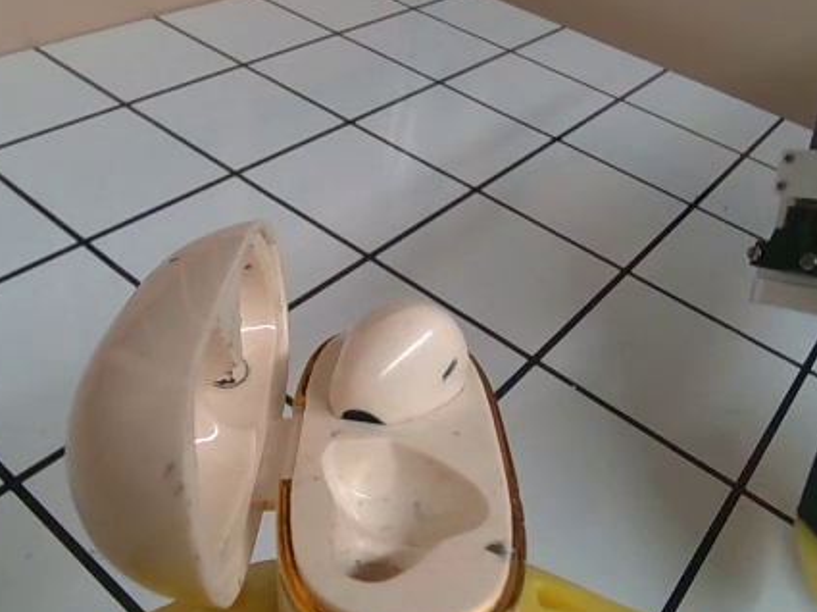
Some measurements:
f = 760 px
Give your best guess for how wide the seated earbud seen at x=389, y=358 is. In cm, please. 1.4 cm
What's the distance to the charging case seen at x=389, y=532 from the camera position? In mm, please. 74 mm
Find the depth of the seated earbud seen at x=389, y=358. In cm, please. 8.1 cm
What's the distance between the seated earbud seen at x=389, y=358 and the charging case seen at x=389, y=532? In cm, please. 1.8 cm
